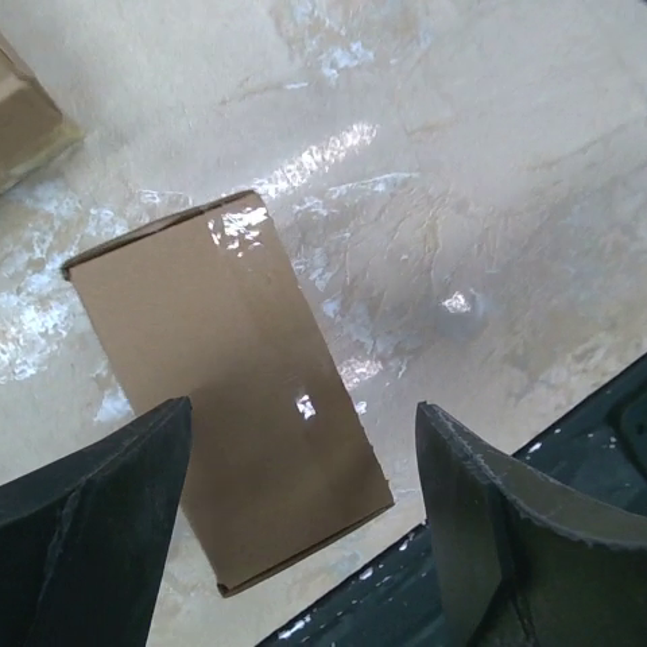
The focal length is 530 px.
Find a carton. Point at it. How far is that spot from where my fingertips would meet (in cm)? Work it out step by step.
Where the fingertips would meet: pixel (303, 414), depth ≈ 14.8 cm
Carton: pixel (196, 303), depth ≈ 15.3 cm
Forward = object depth - fingertip depth = 15.3 - 14.8 = 0.5 cm
Right of the fingertips ≈ -3.1 cm
Down from the fingertips ≈ -3.1 cm
Distance = sqrt(forward^2 + right^2 + down^2) = sqrt(0.5^2 + (-3.1)^2 + (-3.1)^2) = 4.4 cm
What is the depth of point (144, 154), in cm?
24.7
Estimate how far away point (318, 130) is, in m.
0.26
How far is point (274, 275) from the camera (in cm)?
15.8
